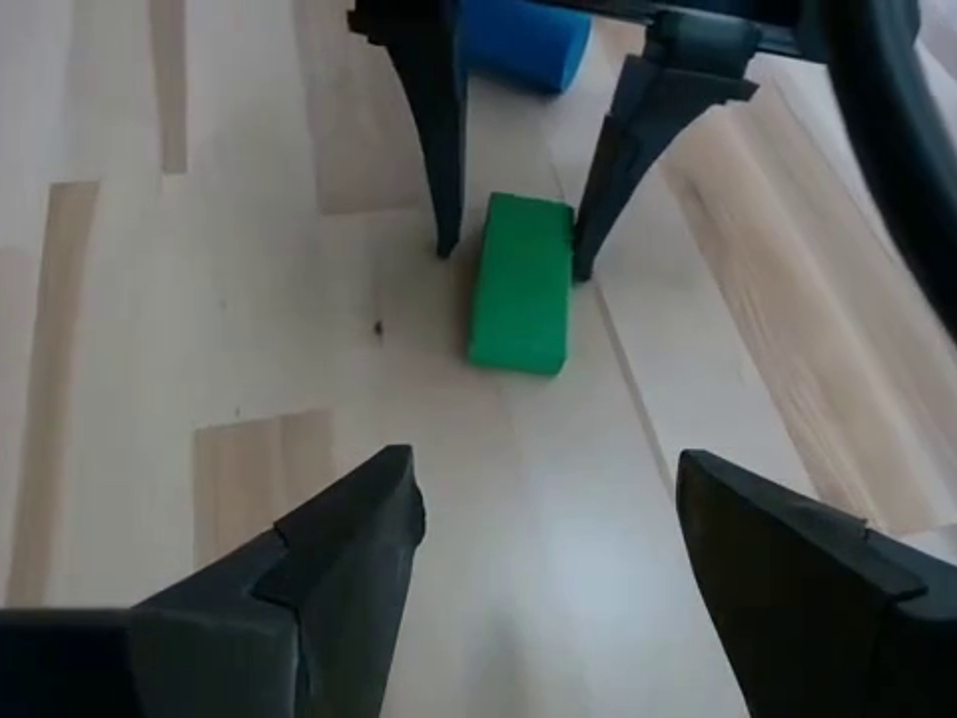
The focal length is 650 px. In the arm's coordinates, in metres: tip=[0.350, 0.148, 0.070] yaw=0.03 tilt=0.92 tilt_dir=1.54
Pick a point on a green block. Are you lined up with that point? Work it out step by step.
Green block: pixel (525, 272)
Where the gripper would land if it went straight down: (507, 583)
Error right in the picture ≈ 0.006 m
Error up in the picture ≈ 0.092 m
Picture right, in the arm's axes = (cos(yaw), sin(yaw)) = (cos(0.03), sin(0.03)) = (1.000, 0.030)
Picture up, in the arm's axes = (-sin(yaw), cos(yaw)) = (-0.030, 1.000)
Move = error right × picture right + error up × picture up = 0.006 × (1.000, 0.030) + 0.092 × (-0.030, 1.000) = (0.003, 0.092) m
Goal = tip + move = (0.350, 0.148) + (0.003, 0.092) = (0.353, 0.240) m
Length of the move = √(0.003² + 0.092²) = 0.092 m
Lined up (within 0.02 m)? 0.092 ≥ 0.02, so no
